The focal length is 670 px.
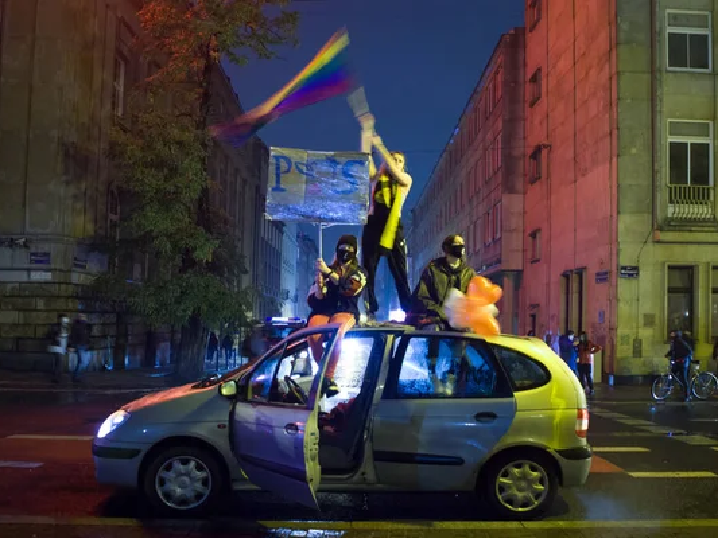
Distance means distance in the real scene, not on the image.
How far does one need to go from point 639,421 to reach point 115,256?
1453cm

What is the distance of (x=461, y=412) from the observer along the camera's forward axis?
5.74 metres

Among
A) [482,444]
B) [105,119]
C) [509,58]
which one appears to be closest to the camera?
[482,444]

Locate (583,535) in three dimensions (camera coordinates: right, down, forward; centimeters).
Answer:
(184, 219, 550)

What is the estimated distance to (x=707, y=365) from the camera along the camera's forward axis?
817 inches

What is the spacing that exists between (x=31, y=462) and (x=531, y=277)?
26.4 meters

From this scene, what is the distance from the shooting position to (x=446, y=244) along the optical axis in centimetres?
735

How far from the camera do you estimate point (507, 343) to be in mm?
6026

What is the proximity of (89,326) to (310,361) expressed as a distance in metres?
15.4

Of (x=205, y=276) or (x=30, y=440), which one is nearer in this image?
(x=30, y=440)

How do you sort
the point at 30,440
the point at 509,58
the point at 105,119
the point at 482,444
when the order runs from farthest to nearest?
the point at 509,58 → the point at 105,119 → the point at 30,440 → the point at 482,444

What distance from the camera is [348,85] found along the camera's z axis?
22.1 ft

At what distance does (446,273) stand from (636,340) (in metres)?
15.2

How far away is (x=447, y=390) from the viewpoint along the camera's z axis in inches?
230

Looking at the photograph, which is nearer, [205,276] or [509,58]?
[205,276]

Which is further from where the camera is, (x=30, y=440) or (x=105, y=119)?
(x=105, y=119)

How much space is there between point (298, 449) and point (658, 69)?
2027 cm

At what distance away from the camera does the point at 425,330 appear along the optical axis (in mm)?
6055

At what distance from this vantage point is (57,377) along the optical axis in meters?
17.2

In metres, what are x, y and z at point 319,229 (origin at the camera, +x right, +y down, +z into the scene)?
(-0.44, -0.44, 7.54)

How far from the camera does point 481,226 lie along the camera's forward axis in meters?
40.2

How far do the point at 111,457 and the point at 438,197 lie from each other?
195 ft

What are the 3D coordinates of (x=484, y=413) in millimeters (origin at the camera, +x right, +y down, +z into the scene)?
(1069, 1235, 5739)
